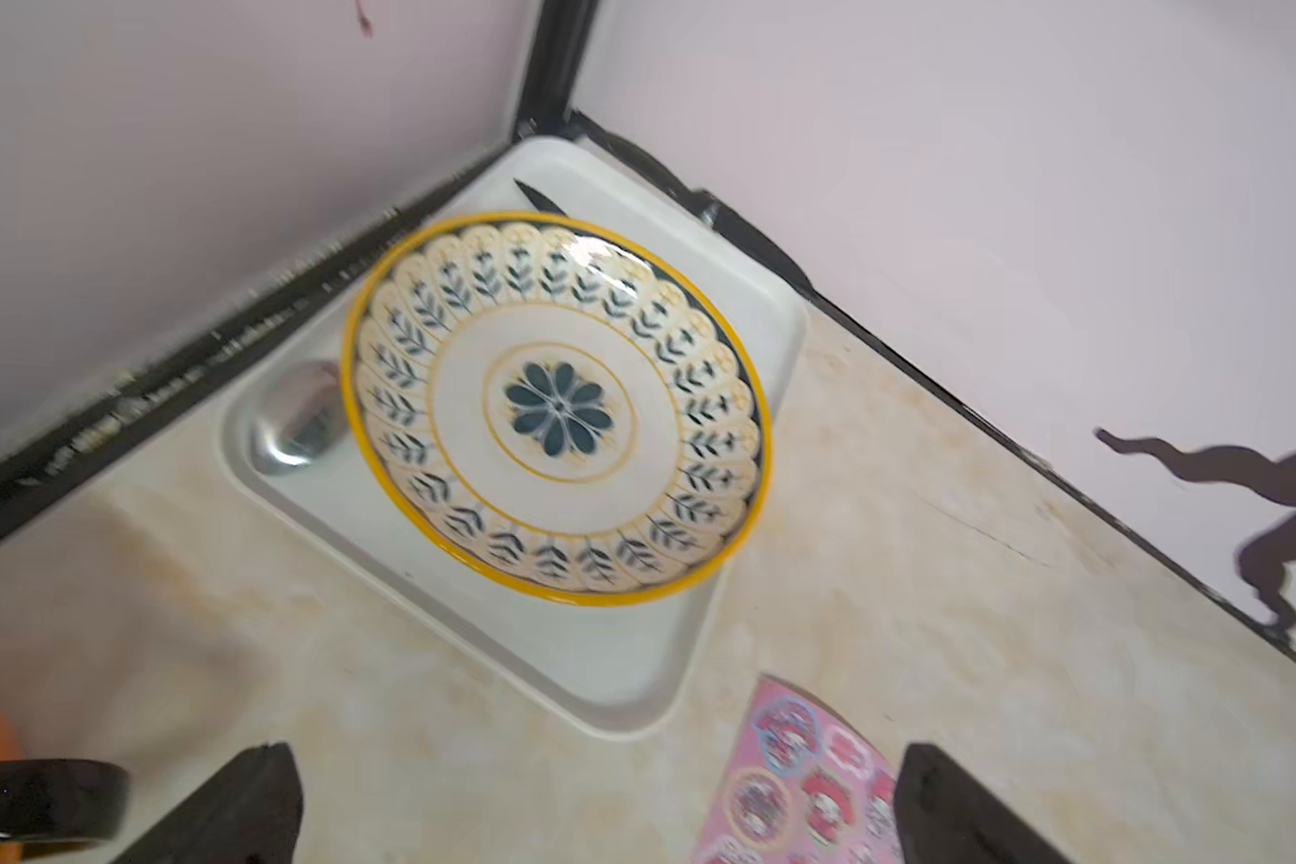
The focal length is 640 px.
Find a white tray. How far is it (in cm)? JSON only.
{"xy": [603, 663], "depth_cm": 25.9}
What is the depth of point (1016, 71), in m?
0.371
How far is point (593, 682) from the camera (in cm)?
25.5
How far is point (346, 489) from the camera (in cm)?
26.1
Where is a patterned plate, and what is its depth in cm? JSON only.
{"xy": [551, 386], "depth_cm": 31.7}
